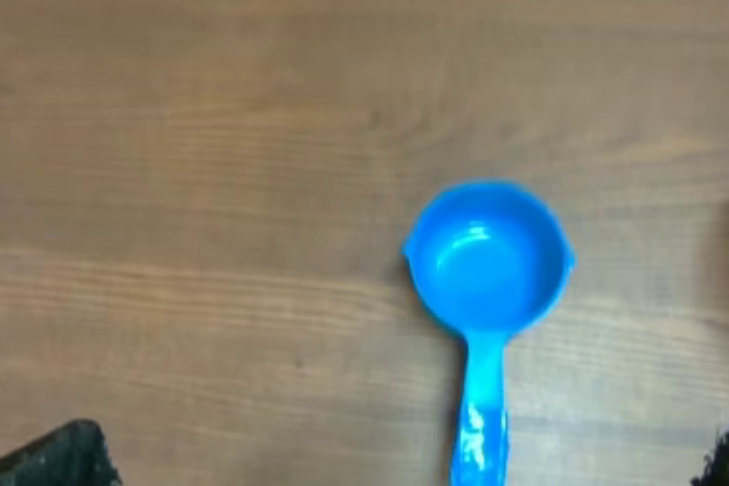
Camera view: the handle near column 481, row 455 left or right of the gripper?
Easy: right.
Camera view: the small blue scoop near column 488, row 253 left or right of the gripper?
Easy: right.
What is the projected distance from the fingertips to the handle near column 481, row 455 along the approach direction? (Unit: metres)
Around 0.159 metres to go.
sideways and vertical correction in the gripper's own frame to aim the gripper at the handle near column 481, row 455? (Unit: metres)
The sideways and vertical offset from the gripper's axis to the handle near column 481, row 455 is 0.028 metres to the right and 0.161 metres down.
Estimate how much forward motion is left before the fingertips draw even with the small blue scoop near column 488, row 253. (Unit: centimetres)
Looks like 27.7 centimetres.
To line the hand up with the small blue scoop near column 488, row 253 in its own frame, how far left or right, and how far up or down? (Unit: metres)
The gripper should go 0.040 metres to the right and 0.112 metres down.
